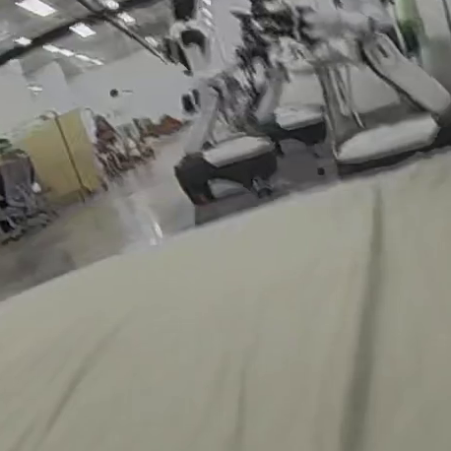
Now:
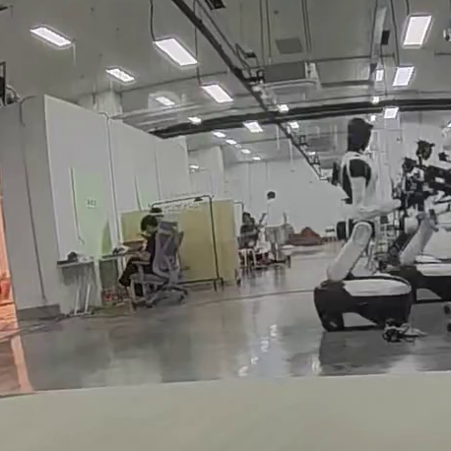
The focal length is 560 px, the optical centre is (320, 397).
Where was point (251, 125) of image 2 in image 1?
[81, 30]
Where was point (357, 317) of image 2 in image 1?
[225, 184]
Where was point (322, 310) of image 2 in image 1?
[188, 187]
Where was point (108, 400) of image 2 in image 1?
out of view
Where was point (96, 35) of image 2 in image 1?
out of view
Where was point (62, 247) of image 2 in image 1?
out of view
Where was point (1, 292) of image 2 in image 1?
out of view
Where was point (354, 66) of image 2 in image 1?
out of view
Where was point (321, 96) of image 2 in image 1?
out of view
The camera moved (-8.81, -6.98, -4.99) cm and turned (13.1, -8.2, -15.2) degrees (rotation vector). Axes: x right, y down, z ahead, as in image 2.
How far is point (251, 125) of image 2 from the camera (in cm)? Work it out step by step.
Match in image 1: (81, 30)
Lens distortion: too large to triangulate
Estimated depth ≈ 778.3 cm
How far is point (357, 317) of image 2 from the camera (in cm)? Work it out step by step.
Match in image 1: (225, 184)
Lens distortion: too large to triangulate
Estimated depth ≈ 412.0 cm
